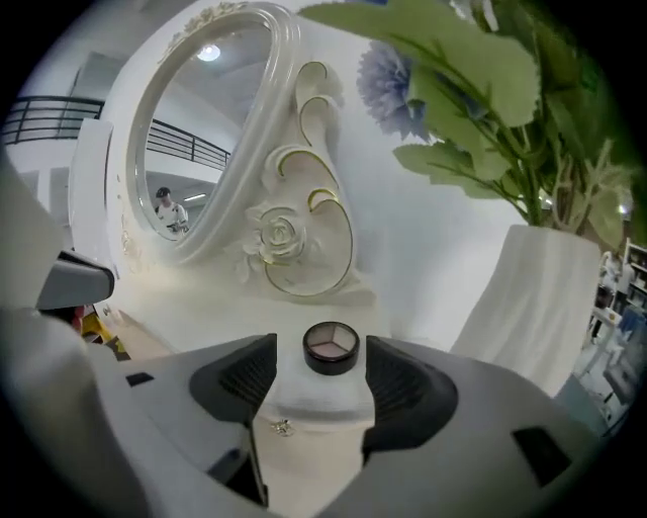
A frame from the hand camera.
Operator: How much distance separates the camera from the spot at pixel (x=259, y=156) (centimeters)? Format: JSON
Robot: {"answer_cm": 15.3}
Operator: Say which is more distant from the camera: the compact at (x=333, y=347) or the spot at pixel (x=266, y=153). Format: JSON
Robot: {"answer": "spot at pixel (x=266, y=153)"}
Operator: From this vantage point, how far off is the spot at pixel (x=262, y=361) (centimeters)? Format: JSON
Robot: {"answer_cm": 7.1}
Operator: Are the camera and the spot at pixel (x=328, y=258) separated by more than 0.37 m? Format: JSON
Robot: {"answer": false}
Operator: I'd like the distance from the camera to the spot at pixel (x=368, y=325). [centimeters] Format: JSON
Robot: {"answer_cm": 16.9}
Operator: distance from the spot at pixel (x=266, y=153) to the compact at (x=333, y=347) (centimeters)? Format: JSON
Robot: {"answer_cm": 21.4}
